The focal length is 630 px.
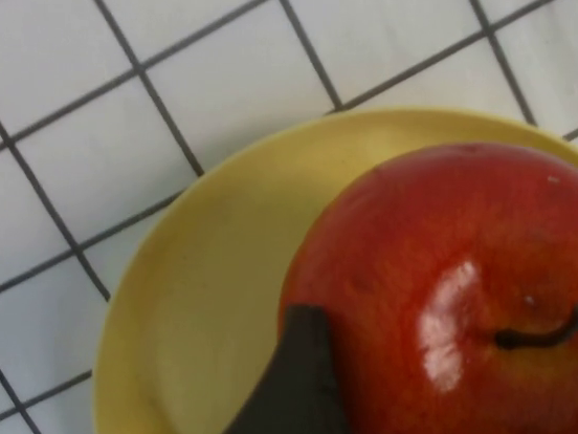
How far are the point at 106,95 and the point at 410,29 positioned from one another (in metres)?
0.095

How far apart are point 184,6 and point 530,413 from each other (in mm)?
150

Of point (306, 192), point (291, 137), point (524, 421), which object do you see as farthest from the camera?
point (306, 192)

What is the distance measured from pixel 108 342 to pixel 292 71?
0.100 m

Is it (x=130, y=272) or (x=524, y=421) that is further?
(x=130, y=272)

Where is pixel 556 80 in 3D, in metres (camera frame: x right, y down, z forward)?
(0.079, -0.041, 0.192)

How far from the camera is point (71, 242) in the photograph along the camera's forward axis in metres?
0.206

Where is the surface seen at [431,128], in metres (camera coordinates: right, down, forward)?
(0.041, -0.025, 0.184)

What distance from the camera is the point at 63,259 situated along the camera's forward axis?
0.207 metres

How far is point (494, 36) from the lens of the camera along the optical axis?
19.0 centimetres

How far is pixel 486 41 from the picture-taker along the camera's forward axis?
19.0 cm

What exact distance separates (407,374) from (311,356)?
0.56 inches

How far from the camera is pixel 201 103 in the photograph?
19.6cm

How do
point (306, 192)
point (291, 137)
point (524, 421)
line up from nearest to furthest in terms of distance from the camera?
point (524, 421) < point (291, 137) < point (306, 192)

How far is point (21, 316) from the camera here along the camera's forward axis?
21.2 cm

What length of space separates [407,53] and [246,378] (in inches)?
4.58

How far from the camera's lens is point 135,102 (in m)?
0.197

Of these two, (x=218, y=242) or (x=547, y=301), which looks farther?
(x=218, y=242)

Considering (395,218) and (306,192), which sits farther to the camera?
(306,192)

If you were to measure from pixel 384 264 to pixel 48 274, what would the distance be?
146 millimetres

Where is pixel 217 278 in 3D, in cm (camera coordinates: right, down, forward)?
(-2.3, 2.0, 20.4)

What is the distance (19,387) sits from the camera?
0.711 feet

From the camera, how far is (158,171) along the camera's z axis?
0.658 ft
